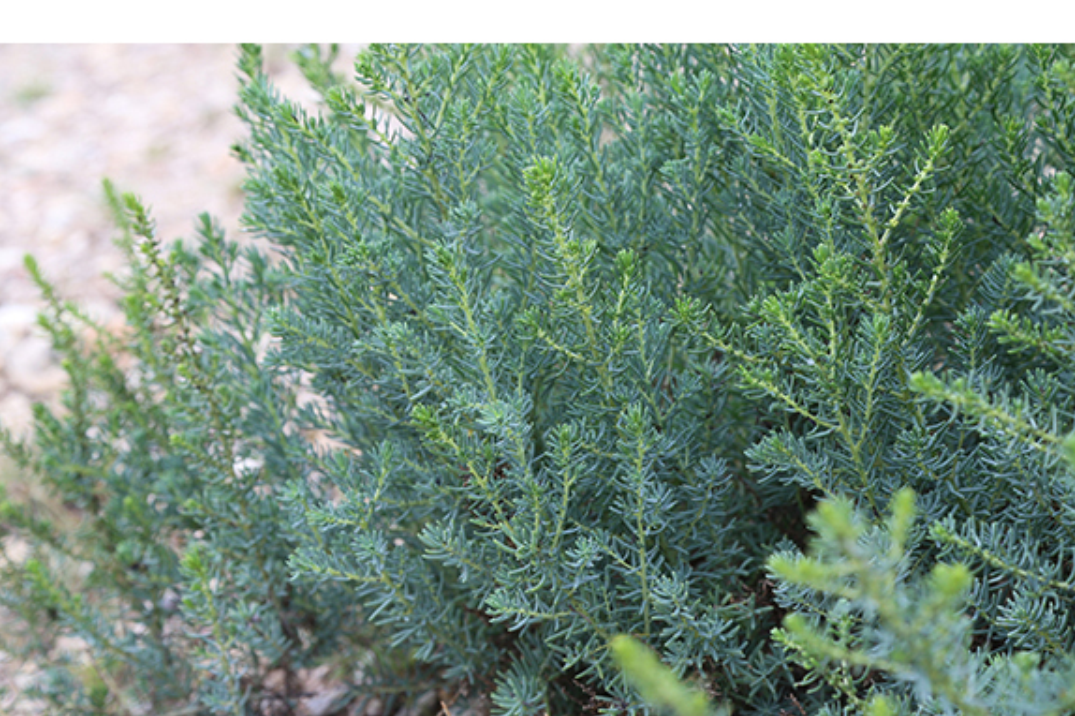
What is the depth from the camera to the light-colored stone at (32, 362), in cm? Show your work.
Edges: (5, 369), (60, 369)
Actual size across the line of sight ≈ 23.1 cm
Size in the image = 60 - 5 = 55 px
Focal length ≈ 960 px
Distance from the camera = focal length × actual size / size in the image = 960 × 23.1 / 55 = 403.2 cm
